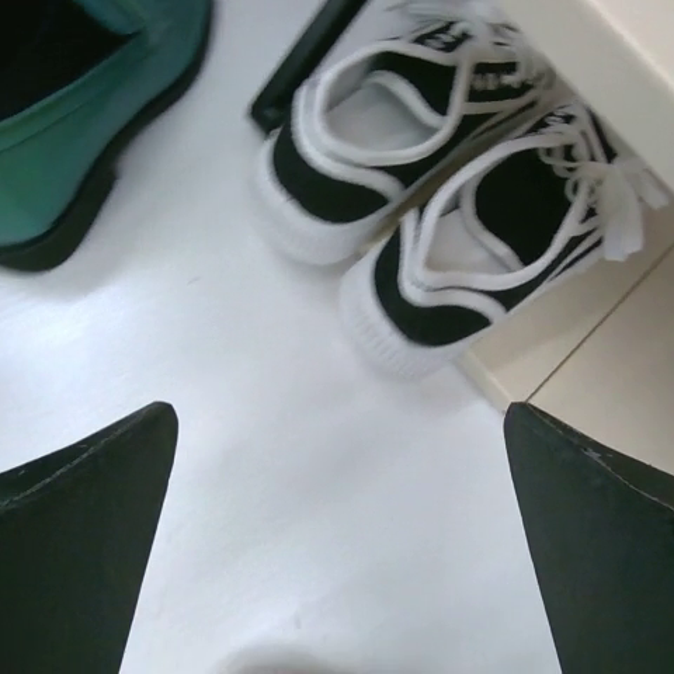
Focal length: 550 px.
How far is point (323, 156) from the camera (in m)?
0.254
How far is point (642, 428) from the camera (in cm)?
34.5
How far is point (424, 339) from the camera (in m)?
0.274
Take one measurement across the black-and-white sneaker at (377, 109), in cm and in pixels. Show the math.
Actual size ≈ 7.1 cm
Endpoints: (341, 61), (427, 177)
Size in the image = √((427 - 341)² + (177 - 61)²) = 144 px
